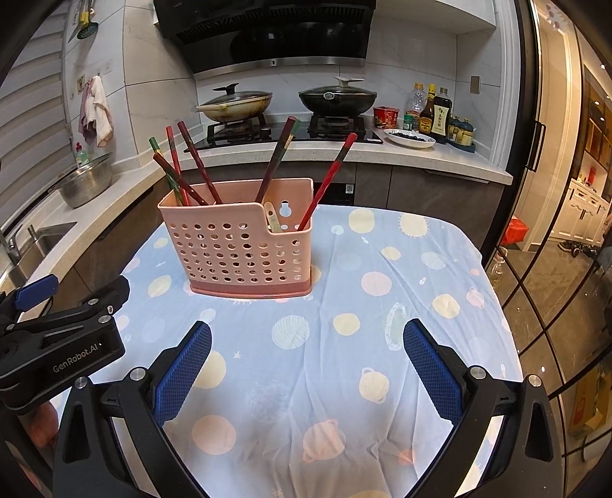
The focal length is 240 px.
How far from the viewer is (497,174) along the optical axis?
633mm

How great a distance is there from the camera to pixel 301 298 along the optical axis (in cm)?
32.1

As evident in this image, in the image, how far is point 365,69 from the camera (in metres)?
0.900

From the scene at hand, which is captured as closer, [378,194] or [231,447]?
[231,447]

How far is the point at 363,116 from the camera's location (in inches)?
41.15

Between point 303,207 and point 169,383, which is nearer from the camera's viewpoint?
point 169,383

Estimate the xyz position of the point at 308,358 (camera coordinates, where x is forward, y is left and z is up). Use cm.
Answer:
(25.4, -0.1, -11.5)

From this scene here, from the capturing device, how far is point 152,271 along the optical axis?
14.12 inches

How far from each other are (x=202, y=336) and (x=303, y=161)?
27.58 inches

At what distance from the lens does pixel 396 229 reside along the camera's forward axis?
435 millimetres

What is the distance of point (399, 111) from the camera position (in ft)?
3.353

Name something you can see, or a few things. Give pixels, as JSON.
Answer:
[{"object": "pale spoon handle", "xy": [272, 217]}]

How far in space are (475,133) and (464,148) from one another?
0.137 m

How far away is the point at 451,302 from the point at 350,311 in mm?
159

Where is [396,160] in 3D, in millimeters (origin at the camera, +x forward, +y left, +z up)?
(671, -280, 306)

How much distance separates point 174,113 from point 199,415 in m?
1.212

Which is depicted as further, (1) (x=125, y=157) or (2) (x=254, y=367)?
(1) (x=125, y=157)

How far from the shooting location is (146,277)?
0.348 m
